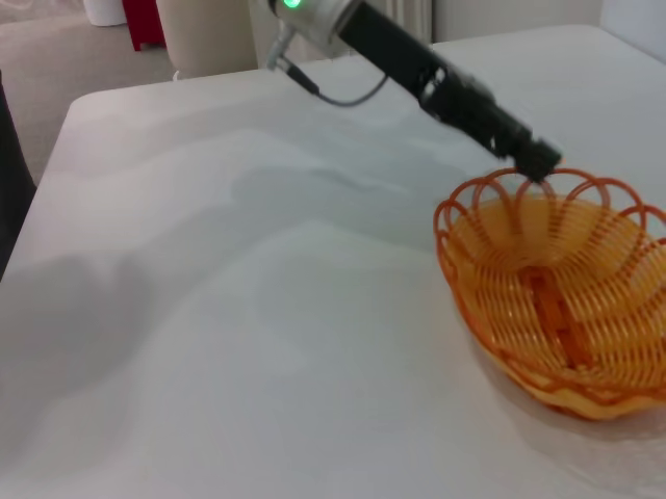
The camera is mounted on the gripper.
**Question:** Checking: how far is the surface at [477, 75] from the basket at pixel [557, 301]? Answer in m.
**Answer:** It comes to 0.359 metres.

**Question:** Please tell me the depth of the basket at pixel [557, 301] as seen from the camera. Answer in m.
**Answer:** Depth: 0.349 metres.

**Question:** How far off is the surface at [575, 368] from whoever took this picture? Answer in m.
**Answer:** 0.312 metres.

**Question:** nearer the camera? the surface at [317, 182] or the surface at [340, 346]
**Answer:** Looks like the surface at [340, 346].

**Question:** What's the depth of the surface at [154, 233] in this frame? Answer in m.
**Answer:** Estimated at 0.451 metres.

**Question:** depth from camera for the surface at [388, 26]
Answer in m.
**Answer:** Its depth is about 0.356 metres.

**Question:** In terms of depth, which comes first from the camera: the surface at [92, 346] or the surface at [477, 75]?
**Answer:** That's the surface at [92, 346].

